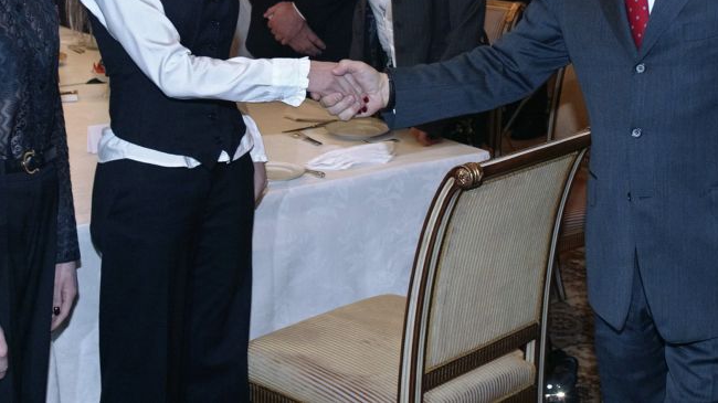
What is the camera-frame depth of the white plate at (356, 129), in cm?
321.3
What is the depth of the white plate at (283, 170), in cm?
280.3
